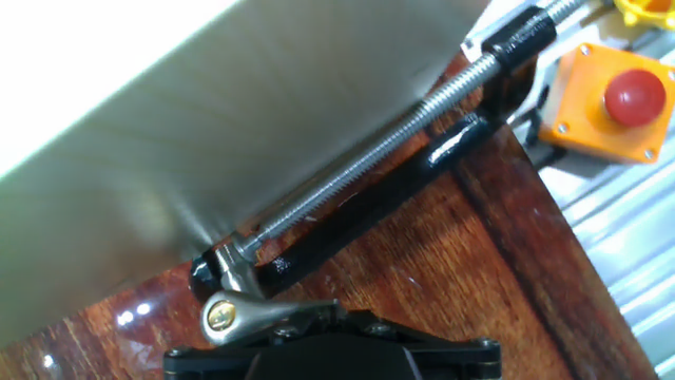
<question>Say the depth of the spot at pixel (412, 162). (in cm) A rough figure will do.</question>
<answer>37 centimetres</answer>
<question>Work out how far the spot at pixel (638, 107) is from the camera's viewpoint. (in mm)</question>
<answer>329 millimetres</answer>
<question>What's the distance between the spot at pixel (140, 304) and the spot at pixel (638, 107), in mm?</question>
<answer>430 millimetres</answer>
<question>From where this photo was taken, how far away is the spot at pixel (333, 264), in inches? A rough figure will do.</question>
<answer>17 inches</answer>
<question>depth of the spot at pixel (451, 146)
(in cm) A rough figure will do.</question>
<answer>38 centimetres</answer>
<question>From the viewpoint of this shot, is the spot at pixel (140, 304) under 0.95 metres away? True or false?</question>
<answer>True</answer>
